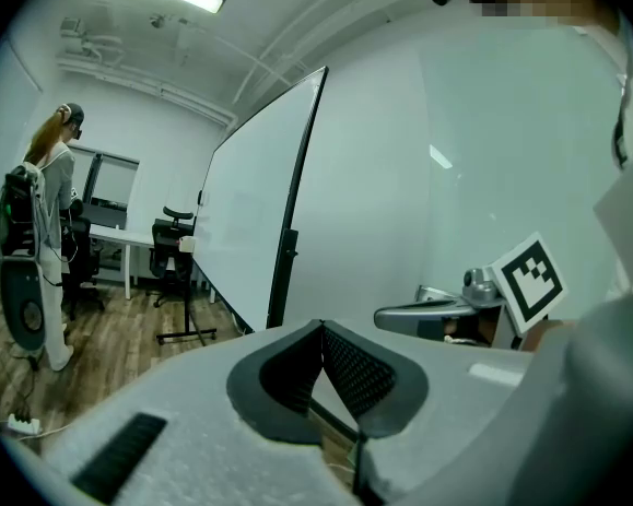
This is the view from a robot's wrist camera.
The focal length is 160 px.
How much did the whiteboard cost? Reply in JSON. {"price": null, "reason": "The photo can't show what it cost."}
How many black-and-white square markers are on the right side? Just one.
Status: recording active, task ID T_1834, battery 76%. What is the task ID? The task ID is T_1834.
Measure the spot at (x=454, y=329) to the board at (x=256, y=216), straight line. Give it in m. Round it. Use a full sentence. The estimated distance from the board at (x=256, y=216) to the spot at (x=454, y=329) is 0.6 meters.
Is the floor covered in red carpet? No, it looks like wood.
